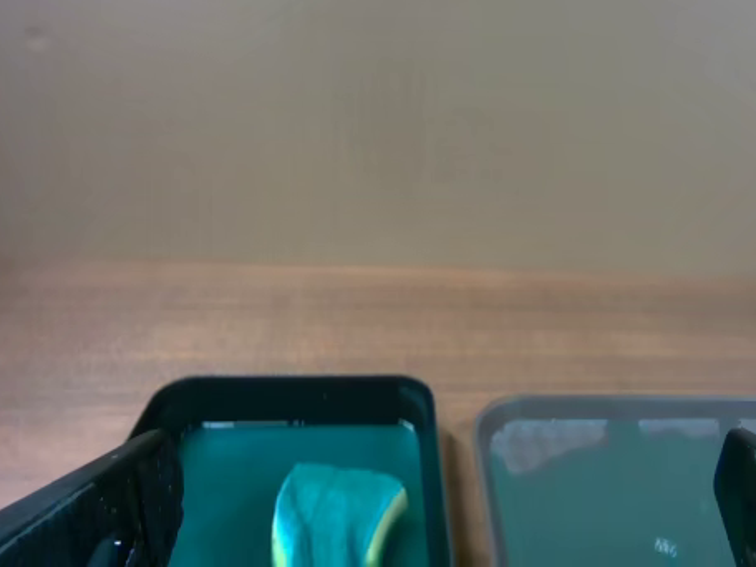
### I need to line up with the green sponge. How far sideways? No need to be exact. Use a full sentence.
Measured left/right from the fingertips, the green sponge sits 59 millimeters to the left.

### How much approach distance remains between the fingertips and the green sponge? No need to be exact. Use a full sentence.
Measured along the approach axis, the fingertips are short of the green sponge by 134 millimeters.

